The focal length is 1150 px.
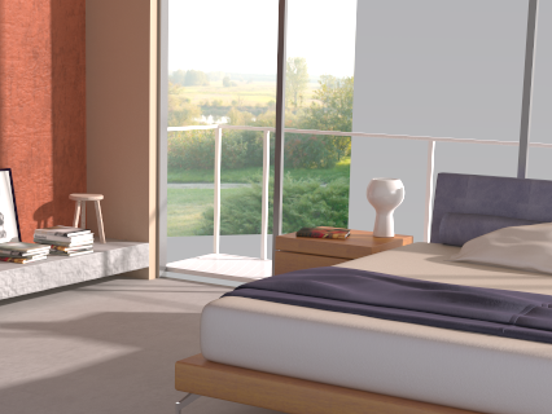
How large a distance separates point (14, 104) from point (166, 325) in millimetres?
2021

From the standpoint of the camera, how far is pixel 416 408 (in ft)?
14.0

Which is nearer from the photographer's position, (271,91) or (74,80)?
(74,80)

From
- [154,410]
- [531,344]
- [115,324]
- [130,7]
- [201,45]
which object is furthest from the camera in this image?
[201,45]

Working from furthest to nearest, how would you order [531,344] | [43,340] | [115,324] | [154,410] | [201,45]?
[201,45] > [115,324] > [43,340] > [154,410] > [531,344]

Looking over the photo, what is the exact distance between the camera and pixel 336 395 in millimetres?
4430

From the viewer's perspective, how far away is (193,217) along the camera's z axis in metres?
26.0

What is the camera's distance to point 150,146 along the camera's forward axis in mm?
8175

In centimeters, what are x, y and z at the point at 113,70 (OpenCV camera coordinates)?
(-116, -97, 826)

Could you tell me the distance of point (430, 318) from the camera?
447cm

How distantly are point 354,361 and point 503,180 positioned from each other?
242 centimetres

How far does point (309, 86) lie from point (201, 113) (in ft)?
8.59

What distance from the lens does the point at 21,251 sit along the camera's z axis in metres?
7.27

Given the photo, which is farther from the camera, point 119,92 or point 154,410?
point 119,92

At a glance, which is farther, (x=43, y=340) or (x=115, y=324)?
(x=115, y=324)

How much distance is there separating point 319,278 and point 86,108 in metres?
3.72

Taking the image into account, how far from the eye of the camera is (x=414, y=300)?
4786 mm

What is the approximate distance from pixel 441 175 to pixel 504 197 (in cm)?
41

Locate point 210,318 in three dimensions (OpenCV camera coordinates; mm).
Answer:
(-274, 468, 4774)

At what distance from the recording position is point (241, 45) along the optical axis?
1019 inches

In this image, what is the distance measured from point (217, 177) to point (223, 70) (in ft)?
56.2

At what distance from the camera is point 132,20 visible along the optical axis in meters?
8.13

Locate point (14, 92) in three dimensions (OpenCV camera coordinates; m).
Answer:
(-1.76, -0.77, 7.79)
